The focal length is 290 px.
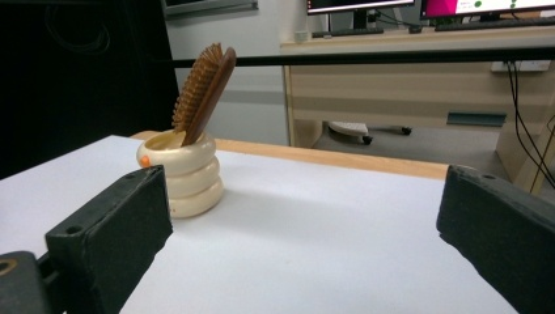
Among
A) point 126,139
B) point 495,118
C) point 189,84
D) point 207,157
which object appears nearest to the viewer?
point 189,84

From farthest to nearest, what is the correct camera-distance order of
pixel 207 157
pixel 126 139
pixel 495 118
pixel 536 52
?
pixel 495 118 → pixel 536 52 → pixel 126 139 → pixel 207 157

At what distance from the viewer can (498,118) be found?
1.20m

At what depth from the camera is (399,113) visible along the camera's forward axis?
1391 mm

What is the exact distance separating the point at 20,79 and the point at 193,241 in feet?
4.49

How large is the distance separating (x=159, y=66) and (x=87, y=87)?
1.188 ft

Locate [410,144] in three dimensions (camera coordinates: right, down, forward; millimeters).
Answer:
(897, -82, 1906)

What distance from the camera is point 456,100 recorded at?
48.82 inches

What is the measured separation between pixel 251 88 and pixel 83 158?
1.14 meters

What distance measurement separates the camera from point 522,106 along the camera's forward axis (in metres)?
1.12

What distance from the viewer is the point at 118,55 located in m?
1.52

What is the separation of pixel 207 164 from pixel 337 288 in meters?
0.22

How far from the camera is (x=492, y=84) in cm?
114.3

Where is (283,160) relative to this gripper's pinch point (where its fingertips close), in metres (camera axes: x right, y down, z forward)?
(0.003, 0.000, 0.403)

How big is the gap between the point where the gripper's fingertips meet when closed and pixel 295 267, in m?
0.21

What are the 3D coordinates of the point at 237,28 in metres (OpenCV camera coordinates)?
(-0.207, -0.680, 1.498)

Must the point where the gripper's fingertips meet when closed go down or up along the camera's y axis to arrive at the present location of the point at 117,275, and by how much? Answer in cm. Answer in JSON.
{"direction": "down", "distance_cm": 2.2}

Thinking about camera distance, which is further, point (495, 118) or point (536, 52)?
point (495, 118)

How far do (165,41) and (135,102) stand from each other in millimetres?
410

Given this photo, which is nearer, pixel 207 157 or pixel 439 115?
pixel 207 157

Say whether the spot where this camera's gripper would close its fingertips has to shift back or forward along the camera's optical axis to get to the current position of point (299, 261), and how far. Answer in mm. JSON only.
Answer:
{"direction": "forward", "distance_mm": 186}

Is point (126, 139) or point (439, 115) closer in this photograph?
point (126, 139)

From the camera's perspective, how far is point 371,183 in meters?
0.42

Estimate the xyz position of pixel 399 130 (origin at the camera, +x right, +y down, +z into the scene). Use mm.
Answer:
(920, -198, 2122)

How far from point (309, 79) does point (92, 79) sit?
110.7 cm

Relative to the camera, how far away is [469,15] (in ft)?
4.42

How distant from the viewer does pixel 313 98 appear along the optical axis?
154.4cm
